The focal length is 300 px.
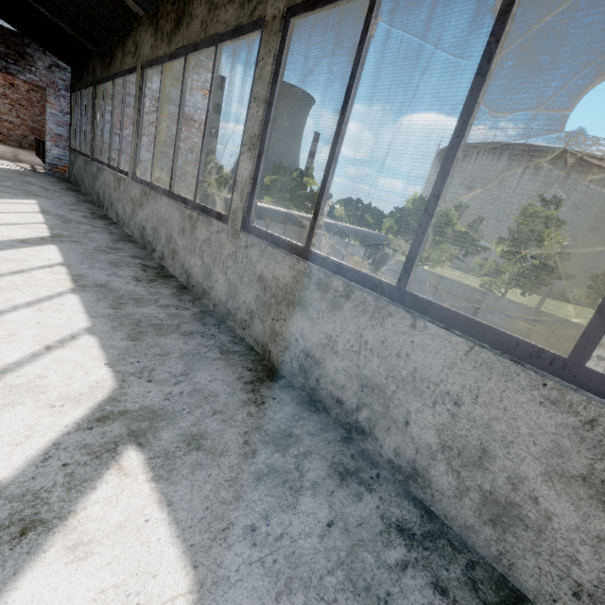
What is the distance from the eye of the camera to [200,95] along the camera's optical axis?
10.5m

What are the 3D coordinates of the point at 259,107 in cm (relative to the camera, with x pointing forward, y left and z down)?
(226, 32, -146)

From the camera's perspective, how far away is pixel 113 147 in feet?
31.3

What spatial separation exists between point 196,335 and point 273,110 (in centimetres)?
177

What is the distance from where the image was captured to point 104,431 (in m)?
1.34

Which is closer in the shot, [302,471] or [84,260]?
[302,471]

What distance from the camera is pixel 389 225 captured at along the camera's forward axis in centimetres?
2766

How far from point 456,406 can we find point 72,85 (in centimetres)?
1156

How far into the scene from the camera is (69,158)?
29.0 feet

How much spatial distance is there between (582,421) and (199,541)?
4.48 feet

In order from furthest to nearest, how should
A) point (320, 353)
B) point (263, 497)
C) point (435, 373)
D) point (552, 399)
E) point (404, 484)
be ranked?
point (320, 353) → point (404, 484) → point (435, 373) → point (263, 497) → point (552, 399)

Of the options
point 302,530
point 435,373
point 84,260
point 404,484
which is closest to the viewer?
point 302,530

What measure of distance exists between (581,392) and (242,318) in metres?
2.07

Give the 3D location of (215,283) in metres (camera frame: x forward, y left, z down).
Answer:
(2.82, 0.82, -0.18)

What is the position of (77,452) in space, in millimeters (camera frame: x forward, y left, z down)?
(1220, 905, 604)

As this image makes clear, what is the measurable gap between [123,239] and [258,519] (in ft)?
14.4

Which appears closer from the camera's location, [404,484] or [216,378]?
[404,484]

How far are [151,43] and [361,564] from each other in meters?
5.46

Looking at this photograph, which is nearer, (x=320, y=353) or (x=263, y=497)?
(x=263, y=497)

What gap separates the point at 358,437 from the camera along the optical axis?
1693 millimetres

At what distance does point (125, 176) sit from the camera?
5023 mm

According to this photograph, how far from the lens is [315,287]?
1.90m

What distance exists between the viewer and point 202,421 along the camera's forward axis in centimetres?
155
